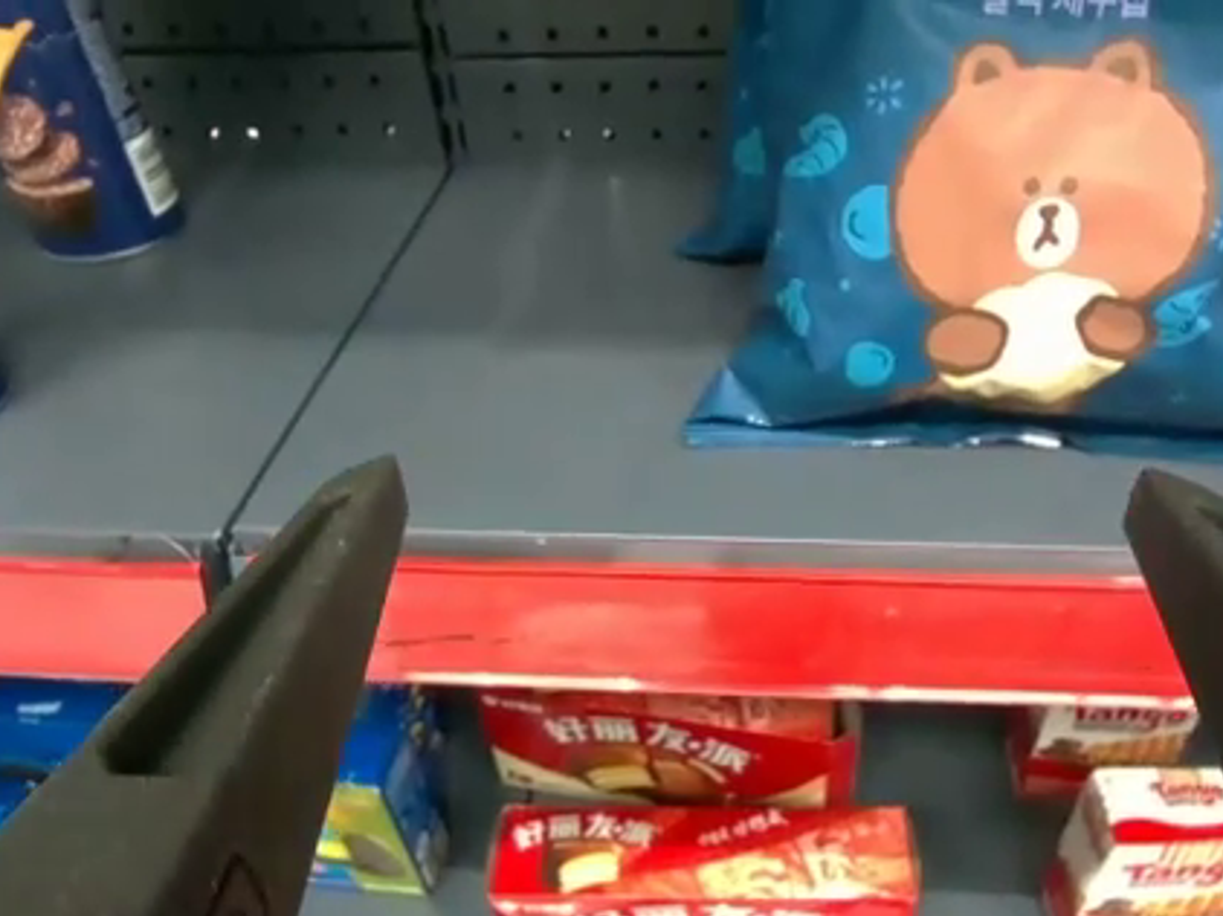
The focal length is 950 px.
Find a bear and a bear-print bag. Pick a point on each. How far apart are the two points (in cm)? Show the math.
Bear: at (1053, 178), depth ≈ 25.6 cm
Bear-print bag: at (1030, 276), depth ≈ 26.4 cm
Gap across the image ≈ 2.5 cm
Depth gap = 26.4 - 25.6 = 0.8 cm
Distance = sqrt(gap across the image^2 + depth gap^2) = sqrt(2.5^2 + 0.8^2) = 2.6 cm
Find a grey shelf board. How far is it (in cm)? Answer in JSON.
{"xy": [531, 357], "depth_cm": 36.7}
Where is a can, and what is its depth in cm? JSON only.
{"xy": [24, 56], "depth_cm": 38.6}
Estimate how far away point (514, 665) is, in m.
0.290
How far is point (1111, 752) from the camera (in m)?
0.606
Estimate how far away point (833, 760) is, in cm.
56.1
